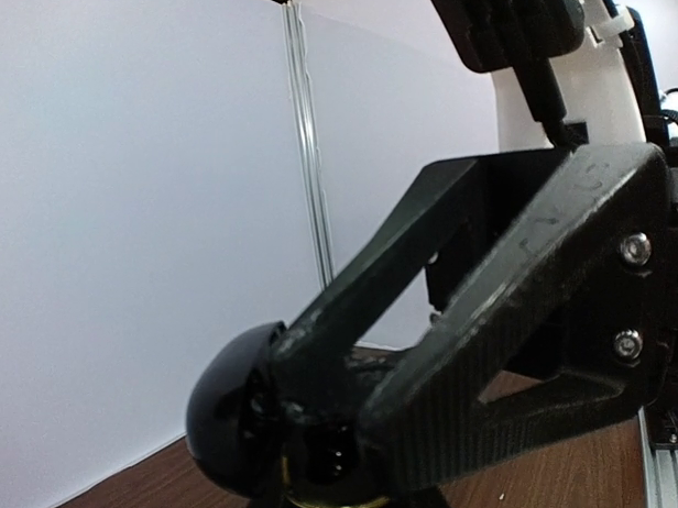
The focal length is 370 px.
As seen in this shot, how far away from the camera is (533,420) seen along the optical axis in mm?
52

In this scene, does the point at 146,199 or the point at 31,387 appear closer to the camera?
the point at 31,387

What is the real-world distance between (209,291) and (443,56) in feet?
2.241

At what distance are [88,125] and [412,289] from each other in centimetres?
74.1

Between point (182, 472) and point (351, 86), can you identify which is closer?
point (182, 472)

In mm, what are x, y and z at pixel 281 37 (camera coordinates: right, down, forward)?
(-155, -576, 865)

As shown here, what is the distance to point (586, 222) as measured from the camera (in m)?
0.048

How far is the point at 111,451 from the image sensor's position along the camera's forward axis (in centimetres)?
47.5

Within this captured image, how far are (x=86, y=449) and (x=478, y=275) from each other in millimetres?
656

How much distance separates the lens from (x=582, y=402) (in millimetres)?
57

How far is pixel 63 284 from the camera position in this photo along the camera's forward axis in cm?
45.6

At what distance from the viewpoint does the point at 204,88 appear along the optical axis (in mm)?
680

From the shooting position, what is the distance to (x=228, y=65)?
2.391 ft

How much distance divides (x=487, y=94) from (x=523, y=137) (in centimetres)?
67.7

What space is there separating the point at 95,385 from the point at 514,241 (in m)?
0.631

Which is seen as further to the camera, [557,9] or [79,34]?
[79,34]

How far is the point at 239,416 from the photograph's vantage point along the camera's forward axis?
6.2cm

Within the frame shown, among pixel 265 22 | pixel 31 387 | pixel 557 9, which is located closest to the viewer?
pixel 557 9

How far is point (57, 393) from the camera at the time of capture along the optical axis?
425 mm

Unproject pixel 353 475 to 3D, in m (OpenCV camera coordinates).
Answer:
(0.003, 0.041, 0.060)

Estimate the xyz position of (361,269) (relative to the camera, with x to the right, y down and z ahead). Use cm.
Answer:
(0.4, 0.3, 7.0)

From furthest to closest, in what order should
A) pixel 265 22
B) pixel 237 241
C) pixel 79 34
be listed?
pixel 265 22, pixel 237 241, pixel 79 34

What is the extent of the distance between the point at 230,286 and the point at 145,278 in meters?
0.189
